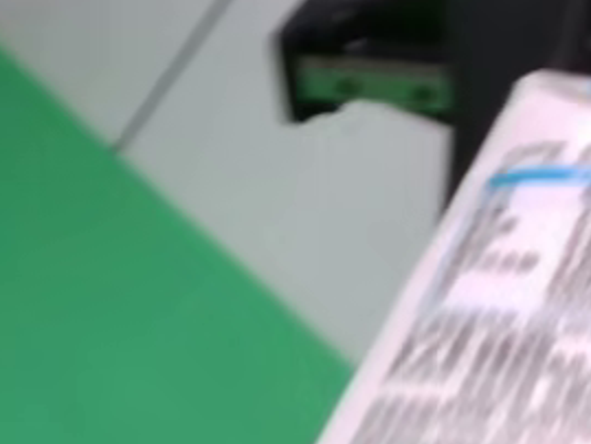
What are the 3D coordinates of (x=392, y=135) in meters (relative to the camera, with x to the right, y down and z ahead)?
(0.061, -0.055, 0.866)

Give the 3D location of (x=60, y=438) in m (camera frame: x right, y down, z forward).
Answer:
(-0.101, 0.093, 0.567)

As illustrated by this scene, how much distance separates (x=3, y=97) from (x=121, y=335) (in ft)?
0.63

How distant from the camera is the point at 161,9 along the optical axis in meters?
0.91

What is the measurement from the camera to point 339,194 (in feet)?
2.89

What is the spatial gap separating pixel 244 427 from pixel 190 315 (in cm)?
8.2

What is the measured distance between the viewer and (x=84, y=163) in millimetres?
772

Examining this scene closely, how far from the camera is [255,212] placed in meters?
0.89

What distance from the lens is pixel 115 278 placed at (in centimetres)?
69.7

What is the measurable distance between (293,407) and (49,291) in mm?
145

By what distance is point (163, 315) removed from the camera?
69.9cm

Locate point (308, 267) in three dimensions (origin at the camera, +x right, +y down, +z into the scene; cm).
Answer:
(0.9, 2.9, 87.7)

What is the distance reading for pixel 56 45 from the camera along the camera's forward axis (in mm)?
930

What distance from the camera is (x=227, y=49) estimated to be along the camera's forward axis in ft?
2.94

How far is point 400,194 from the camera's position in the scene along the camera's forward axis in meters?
0.87
